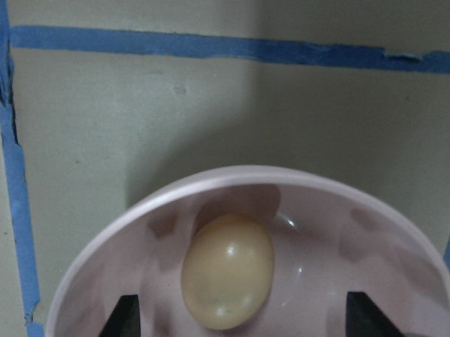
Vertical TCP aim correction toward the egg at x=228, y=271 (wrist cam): up
